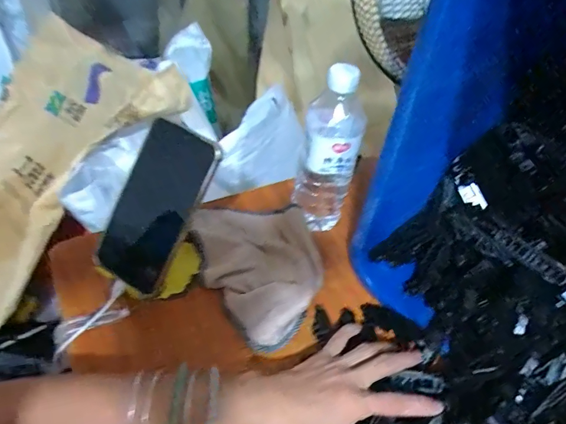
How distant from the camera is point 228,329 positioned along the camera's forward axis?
1.448ft

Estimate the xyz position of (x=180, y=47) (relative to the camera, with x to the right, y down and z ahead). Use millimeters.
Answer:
(-261, -421, 1050)

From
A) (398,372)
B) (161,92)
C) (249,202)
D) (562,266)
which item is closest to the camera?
(398,372)

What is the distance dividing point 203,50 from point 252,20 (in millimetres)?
298

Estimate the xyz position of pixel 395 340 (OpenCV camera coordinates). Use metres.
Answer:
(0.121, 0.138, 0.437)

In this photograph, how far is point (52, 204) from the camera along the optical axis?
633 mm

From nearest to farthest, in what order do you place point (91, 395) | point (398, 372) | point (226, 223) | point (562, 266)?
point (91, 395) < point (398, 372) < point (562, 266) < point (226, 223)

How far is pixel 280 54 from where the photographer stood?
1.090 m

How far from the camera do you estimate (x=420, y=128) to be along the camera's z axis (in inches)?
14.64

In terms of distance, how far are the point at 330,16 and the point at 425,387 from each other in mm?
989

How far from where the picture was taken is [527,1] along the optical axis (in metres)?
0.333

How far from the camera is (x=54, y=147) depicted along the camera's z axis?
3.095ft

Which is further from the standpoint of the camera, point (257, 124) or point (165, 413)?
point (257, 124)

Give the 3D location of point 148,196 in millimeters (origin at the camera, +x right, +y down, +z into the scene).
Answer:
(-143, -16, 436)

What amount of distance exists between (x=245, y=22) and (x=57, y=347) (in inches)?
46.18

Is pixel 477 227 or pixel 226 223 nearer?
pixel 477 227

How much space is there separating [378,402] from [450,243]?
20.3cm

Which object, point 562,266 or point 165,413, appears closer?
point 165,413

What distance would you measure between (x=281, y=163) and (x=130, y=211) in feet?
1.382

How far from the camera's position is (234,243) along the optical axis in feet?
1.603

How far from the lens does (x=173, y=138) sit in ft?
1.234

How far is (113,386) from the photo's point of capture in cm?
31.2

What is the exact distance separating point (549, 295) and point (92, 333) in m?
0.457
